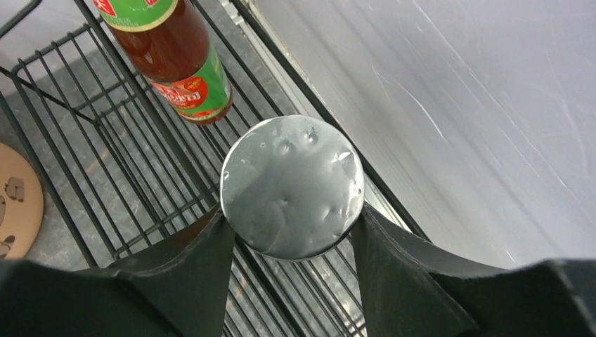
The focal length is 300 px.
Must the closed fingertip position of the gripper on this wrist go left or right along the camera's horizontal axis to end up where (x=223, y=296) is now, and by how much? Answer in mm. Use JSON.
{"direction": "left", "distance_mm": 26}

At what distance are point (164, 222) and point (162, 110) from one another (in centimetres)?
15.8

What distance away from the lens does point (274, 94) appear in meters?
0.43

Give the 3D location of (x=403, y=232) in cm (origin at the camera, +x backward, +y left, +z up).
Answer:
(-9.8, -3.5, -2.1)

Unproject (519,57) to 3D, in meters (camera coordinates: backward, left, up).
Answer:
(-0.159, -0.117, 0.059)

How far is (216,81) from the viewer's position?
23.0 centimetres

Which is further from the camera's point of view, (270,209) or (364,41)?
(364,41)

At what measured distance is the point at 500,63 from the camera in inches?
6.71

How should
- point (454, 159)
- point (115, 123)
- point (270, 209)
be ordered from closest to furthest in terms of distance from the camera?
point (270, 209)
point (454, 159)
point (115, 123)

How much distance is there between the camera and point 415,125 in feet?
0.93

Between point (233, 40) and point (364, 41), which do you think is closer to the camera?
point (364, 41)

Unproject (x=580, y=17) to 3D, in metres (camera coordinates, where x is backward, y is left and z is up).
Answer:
(-0.126, -0.119, 0.063)

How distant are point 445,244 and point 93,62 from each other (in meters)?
0.55

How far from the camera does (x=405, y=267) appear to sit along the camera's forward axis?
0.07m

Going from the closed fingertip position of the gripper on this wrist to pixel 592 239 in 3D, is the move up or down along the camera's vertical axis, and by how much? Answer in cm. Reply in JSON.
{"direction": "down", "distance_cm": 2.5}

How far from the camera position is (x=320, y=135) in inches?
4.64

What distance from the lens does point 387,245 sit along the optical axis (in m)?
0.09

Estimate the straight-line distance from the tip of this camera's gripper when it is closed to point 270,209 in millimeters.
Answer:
37

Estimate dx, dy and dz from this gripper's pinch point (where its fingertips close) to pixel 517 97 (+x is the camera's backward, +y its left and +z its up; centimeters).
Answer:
(-2.2, -12.8, 5.8)

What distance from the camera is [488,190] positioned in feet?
0.79

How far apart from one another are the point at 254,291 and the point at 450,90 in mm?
307

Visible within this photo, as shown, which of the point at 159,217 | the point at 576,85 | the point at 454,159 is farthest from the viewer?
the point at 159,217

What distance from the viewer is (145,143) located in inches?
16.58

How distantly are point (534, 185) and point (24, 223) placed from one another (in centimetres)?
51.2

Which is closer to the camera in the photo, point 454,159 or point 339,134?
point 339,134

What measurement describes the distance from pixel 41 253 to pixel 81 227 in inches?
2.27

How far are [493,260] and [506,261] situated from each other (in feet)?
0.07
